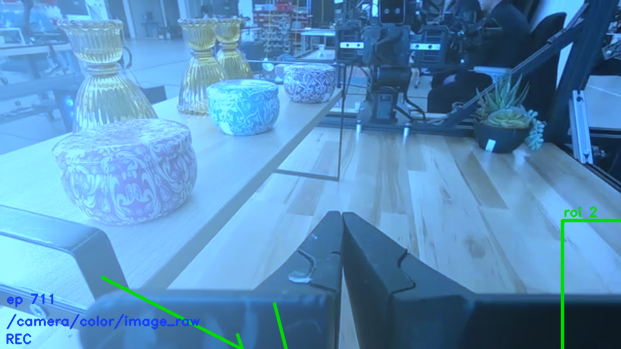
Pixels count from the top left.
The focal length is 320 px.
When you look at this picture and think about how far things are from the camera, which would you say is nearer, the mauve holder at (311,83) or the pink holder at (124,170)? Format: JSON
{"value": "pink holder"}
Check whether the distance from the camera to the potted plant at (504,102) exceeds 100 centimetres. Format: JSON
{"value": false}
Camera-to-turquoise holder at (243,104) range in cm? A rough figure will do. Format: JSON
{"value_cm": 26}
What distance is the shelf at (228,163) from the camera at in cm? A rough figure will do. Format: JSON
{"value_cm": 23}
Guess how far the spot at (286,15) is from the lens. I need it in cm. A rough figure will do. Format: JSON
{"value_cm": 422}
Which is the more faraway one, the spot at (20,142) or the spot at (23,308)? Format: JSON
{"value": "spot at (20,142)"}
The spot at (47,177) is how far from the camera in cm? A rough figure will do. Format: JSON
{"value_cm": 21}
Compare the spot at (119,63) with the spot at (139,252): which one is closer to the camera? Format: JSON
{"value": "spot at (139,252)"}
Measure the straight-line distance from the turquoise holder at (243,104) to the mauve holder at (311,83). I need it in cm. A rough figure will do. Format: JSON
{"value_cm": 12}
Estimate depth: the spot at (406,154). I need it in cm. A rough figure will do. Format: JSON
{"value_cm": 62}
